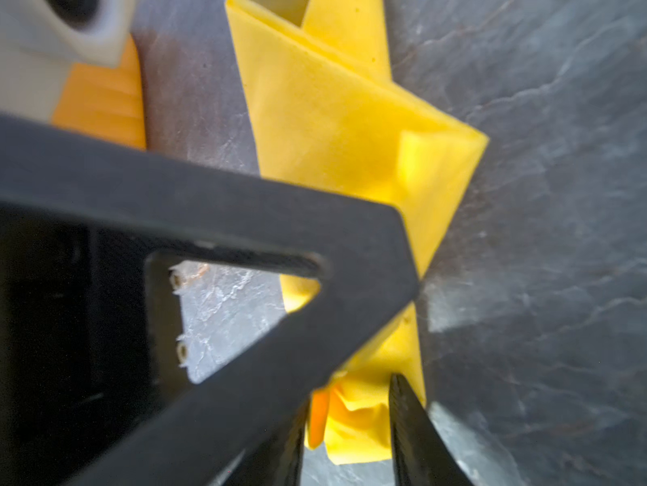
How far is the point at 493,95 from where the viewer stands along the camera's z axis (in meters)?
0.070

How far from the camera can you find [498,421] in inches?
3.21

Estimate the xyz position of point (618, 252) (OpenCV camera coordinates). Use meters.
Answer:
(0.070, 0.002, 0.058)

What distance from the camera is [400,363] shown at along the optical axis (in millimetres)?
93

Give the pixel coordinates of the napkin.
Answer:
[358,126]

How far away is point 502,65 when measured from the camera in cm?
6.8

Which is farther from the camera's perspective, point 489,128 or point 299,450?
point 299,450

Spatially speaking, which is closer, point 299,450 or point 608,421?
point 608,421

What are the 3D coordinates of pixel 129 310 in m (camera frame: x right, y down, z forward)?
(-0.051, 0.016, 0.078)

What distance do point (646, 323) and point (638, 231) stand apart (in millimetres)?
20

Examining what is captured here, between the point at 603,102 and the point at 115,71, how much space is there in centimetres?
27.5

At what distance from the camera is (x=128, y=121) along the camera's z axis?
0.220 metres

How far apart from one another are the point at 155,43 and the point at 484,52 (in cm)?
23.1

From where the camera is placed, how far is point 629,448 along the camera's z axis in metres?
0.062

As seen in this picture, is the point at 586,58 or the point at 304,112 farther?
the point at 304,112

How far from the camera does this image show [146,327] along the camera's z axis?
77 mm

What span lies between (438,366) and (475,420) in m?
0.018

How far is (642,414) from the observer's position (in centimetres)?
6.0
